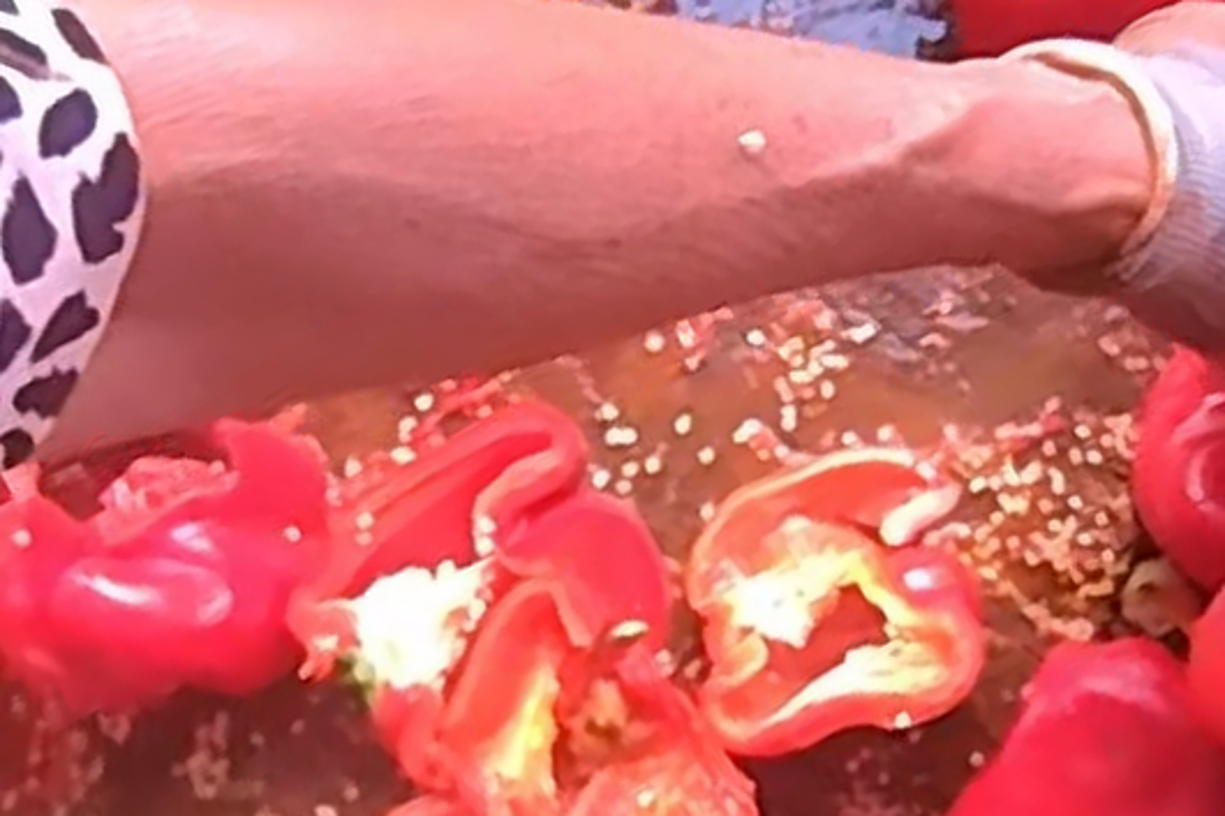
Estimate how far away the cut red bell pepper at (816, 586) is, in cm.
48.5
